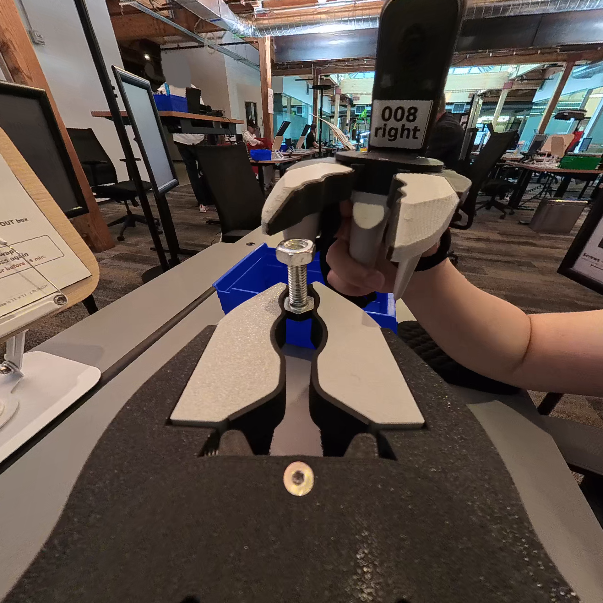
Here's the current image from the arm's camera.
Input: depth from camera for the point at x=160, y=188
Report lengths in inches. A rough figure will do.
Output: The point at x=160, y=188 sits about 32 inches away.
Input: Say the depth of the point at x=443, y=25. Report lengths in inches. A rough figure will do.
Output: Roughly 5 inches.
Input: Which is the more faraway one, the point at x=26, y=397 or the point at x=314, y=235?
Output: The point at x=26, y=397 is further.
Input: Who is nearer to the camera, the point at x=107, y=188 or the point at x=389, y=323?
Output: The point at x=389, y=323, by the look of it.
Input: How far is the point at x=150, y=262 located from the point at x=160, y=188? Report lengths in inches. A rough figure will do.
Output: About 74 inches apart.
Input: Need depth of the point at x=150, y=262 from the camera. Report lengths in inches. A rough figure will do.
Output: That's 95 inches.
Input: Distance, the point at x=314, y=235 to the point at x=389, y=323? Report lengths in inches. A rough figure will do.
Output: About 9 inches apart.
